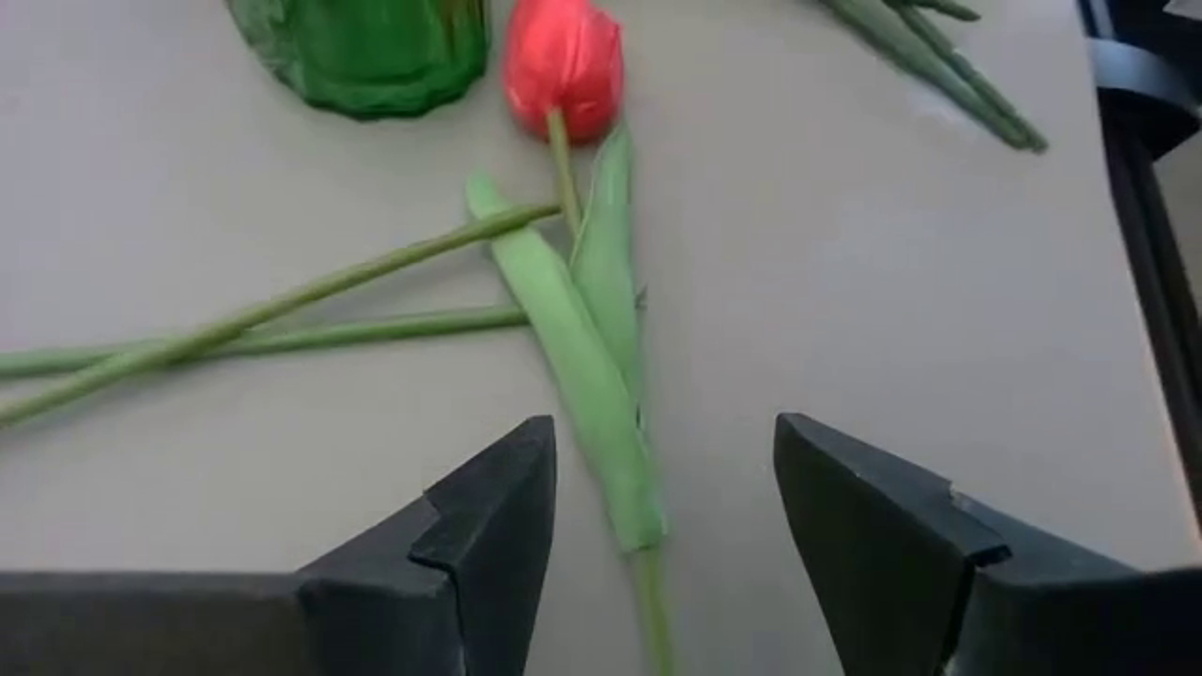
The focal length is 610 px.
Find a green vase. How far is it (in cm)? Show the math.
Pixel: (378, 57)
Endpoints: (260, 59), (487, 59)
Apparent size = 487 - 260 = 227 px
Actual size ≈ 5.9 cm
Distance = focal length · actual size / apparent size = 610 · 5.9 / 227 = 15.9 cm
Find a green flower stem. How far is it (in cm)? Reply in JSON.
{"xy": [156, 355], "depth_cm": 12.9}
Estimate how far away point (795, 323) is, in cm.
15.5
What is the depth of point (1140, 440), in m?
0.154
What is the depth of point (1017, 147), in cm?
19.1
